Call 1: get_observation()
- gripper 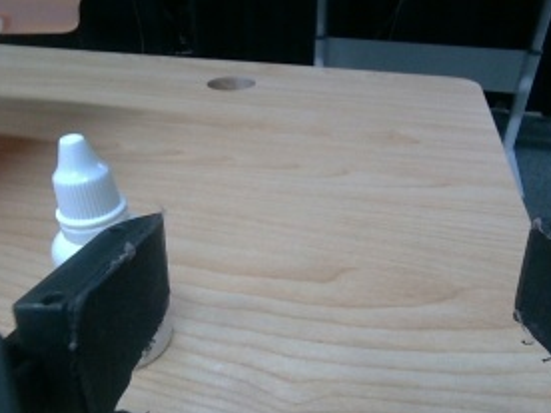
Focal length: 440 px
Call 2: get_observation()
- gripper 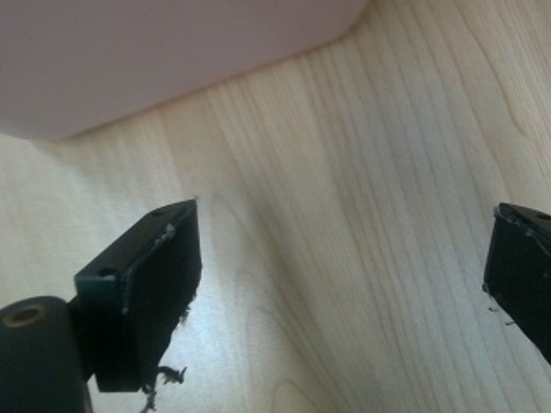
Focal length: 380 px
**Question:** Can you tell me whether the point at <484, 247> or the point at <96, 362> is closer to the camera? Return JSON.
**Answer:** {"estimate": "point at <96, 362>"}

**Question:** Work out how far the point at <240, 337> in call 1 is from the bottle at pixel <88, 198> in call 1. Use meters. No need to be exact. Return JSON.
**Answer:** {"estimate_m": 0.08}

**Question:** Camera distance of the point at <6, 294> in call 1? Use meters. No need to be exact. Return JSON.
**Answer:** {"estimate_m": 0.19}

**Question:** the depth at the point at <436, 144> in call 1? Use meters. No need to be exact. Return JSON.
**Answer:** {"estimate_m": 0.32}

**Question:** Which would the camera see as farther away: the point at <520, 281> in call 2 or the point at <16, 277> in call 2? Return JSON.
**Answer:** {"estimate": "point at <16, 277> in call 2"}

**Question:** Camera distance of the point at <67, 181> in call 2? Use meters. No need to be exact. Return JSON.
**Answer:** {"estimate_m": 0.15}

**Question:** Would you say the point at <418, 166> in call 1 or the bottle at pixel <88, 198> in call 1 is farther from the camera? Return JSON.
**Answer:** {"estimate": "point at <418, 166> in call 1"}

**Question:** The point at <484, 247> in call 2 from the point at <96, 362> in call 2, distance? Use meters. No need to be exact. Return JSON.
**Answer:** {"estimate_m": 0.14}

